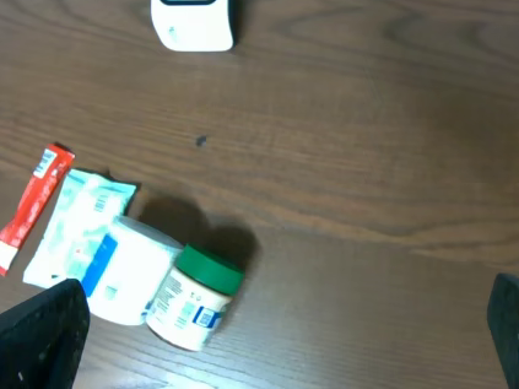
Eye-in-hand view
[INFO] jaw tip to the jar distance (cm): 29.7
